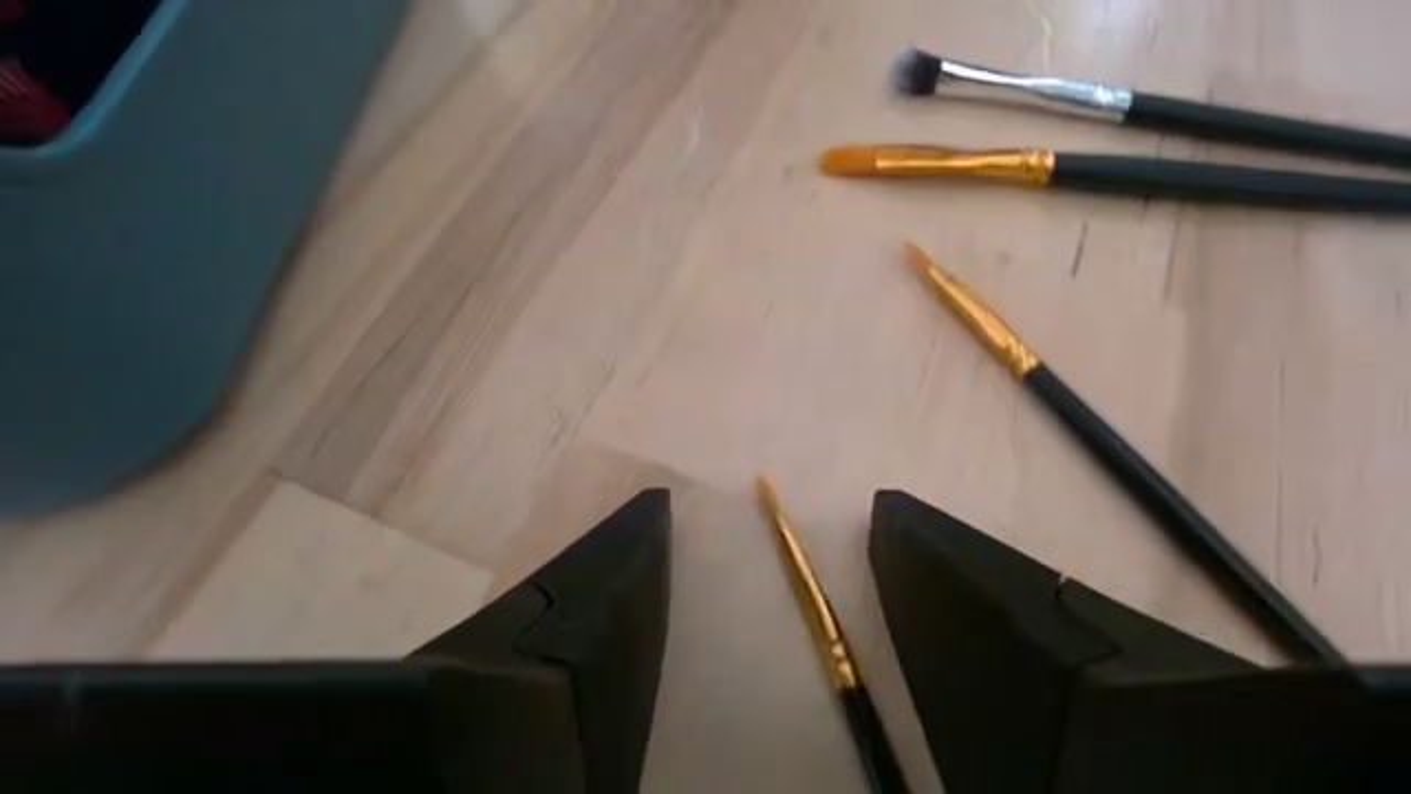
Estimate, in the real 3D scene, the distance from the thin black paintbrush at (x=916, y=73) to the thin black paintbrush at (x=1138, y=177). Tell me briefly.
Around 5.1 cm, point to point.
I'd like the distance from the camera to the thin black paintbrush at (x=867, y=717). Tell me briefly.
That's 9.7 cm.
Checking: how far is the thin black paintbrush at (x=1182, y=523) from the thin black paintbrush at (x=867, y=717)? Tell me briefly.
About 5.7 cm, straight-line.
